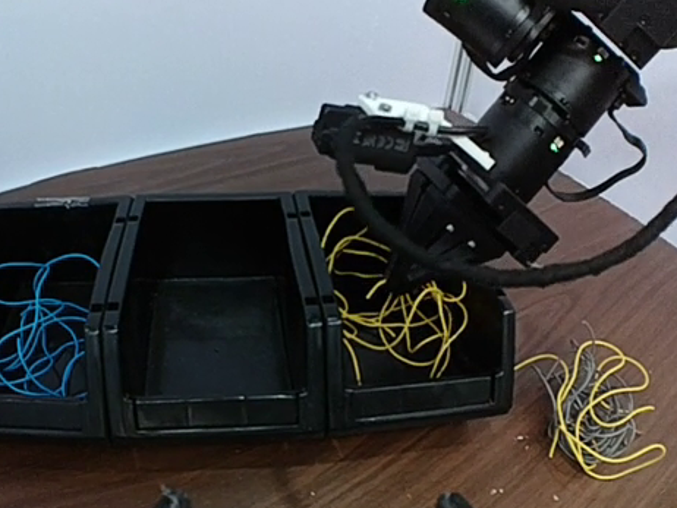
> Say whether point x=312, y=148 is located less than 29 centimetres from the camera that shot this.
no
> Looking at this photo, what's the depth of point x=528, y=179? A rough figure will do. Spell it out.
twenty-seven centimetres
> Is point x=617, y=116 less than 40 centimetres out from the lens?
no
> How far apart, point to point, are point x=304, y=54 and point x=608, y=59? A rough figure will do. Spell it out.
forty-nine centimetres
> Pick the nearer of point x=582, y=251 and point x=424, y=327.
point x=424, y=327
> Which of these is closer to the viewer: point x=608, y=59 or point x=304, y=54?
point x=608, y=59
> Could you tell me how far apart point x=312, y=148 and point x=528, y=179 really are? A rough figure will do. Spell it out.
thirty-nine centimetres
